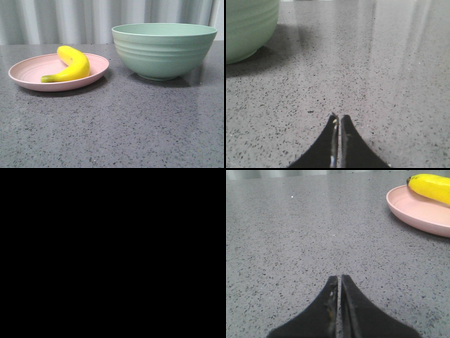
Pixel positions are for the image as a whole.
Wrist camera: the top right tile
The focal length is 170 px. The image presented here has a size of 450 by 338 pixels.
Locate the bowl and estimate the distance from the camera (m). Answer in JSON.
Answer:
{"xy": [248, 26], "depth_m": 0.206}

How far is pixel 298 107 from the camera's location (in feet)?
0.60

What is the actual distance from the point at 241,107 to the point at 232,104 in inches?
0.57

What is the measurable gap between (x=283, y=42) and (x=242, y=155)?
0.22m

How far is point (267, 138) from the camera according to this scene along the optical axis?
15.3 centimetres

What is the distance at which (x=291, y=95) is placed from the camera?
198 millimetres

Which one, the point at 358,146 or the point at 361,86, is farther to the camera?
the point at 361,86

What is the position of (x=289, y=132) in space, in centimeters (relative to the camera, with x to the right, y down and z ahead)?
(-4.6, 4.8, 15.8)

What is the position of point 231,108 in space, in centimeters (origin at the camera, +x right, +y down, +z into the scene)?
(-11.4, 3.0, 18.2)

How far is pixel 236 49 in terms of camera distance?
0.716 feet

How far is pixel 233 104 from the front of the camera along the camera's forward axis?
0.19 metres

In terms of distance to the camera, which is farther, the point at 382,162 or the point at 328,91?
the point at 328,91

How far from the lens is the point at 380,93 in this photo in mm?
199

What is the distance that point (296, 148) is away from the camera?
0.14m

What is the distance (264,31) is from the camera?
9.26 inches

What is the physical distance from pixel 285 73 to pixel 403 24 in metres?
0.28

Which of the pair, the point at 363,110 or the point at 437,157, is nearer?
the point at 437,157

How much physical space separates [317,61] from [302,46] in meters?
0.06
